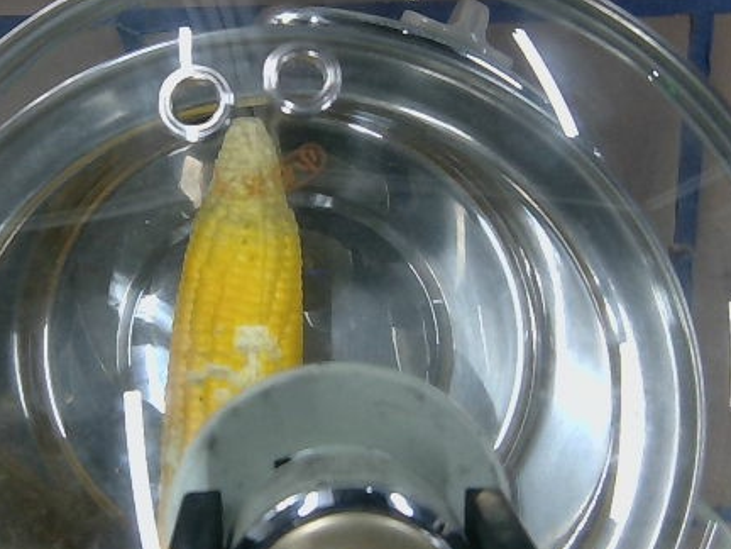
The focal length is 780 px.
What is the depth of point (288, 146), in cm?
24.5
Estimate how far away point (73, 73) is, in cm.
18.4
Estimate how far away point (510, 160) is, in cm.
21.7
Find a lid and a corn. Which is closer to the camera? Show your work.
Lid: at (588, 180), depth ≈ 20.9 cm
Corn: at (241, 282), depth ≈ 26.0 cm
Compare the depths: 20.9 < 26.0
Answer: lid
